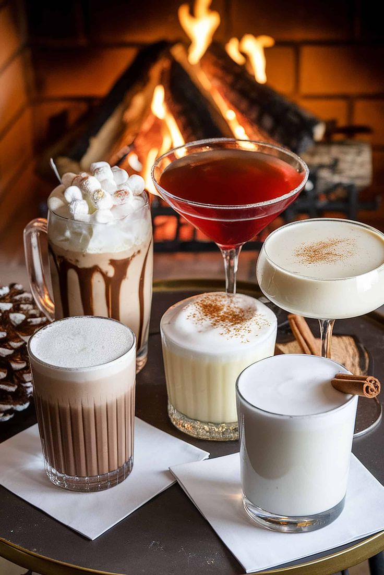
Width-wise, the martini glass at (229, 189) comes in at 11.3 cm.
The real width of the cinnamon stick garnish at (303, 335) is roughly 1.3 cm.
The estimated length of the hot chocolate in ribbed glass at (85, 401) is 11.7 cm.
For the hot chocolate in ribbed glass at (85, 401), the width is 6.6 cm.
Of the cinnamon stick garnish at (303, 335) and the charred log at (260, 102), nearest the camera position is the cinnamon stick garnish.
